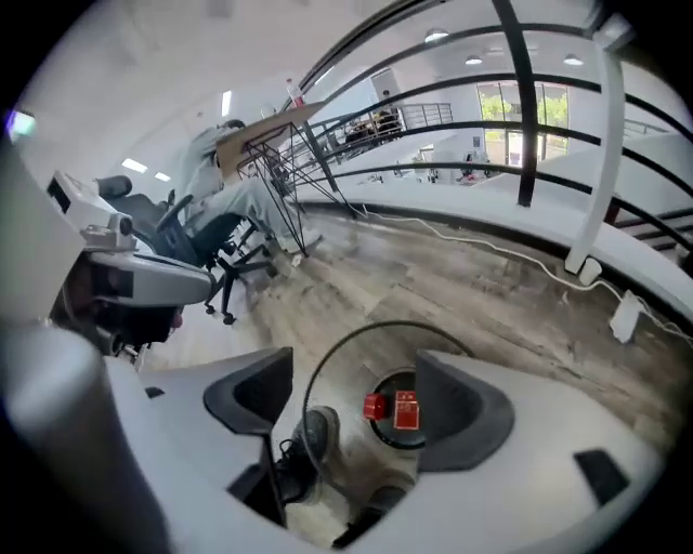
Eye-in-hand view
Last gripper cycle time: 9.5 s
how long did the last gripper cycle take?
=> The last gripper cycle took 9.5 s.
Please report the distance between the lens and the spot at pixel 325,366. A rough figure will do.
=> The depth is 19 inches.
Judge whether the surface at 354,352 lies more than 9 inches away from the camera.
=> yes
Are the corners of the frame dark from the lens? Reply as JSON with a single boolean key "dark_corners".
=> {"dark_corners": true}
Need depth of the surface at 423,310 from the camera. A rough figure will do.
=> Maybe 19 inches.
Say which is nearer to the lens: the surface at 224,300 or the surface at 308,210.
=> The surface at 224,300.
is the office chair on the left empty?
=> No, someone's sitting in it.
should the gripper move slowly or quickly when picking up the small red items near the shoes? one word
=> Slowly
